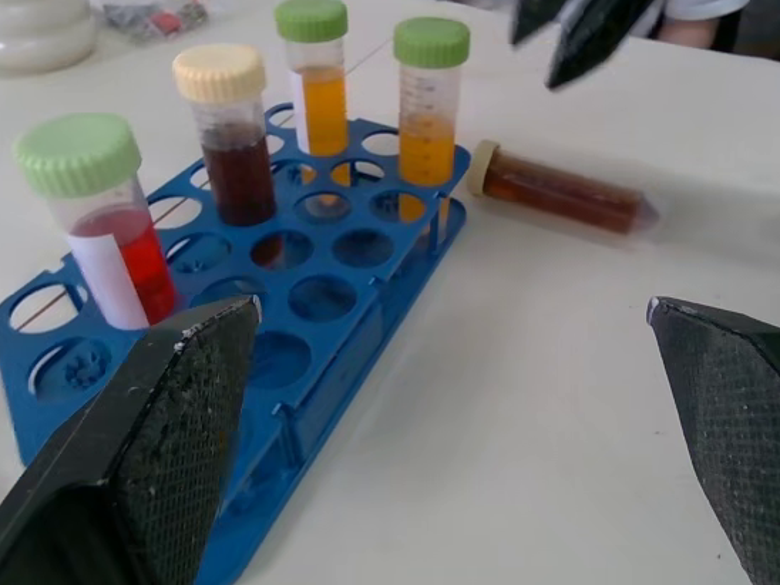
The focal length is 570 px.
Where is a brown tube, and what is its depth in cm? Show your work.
Location: (501, 175)
Endpoints: (556, 213), (568, 172)
Size in the image = sqrt((568 - 556)^2 + (213 - 172)^2) = 43 px
Physical size ≈ 2.6 cm
Depth = focal length * physical size / size in the image = 570 * 2.6 / 43 = 34.5 cm
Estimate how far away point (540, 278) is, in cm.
30.6
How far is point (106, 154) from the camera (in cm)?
17.1
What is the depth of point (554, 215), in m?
0.35
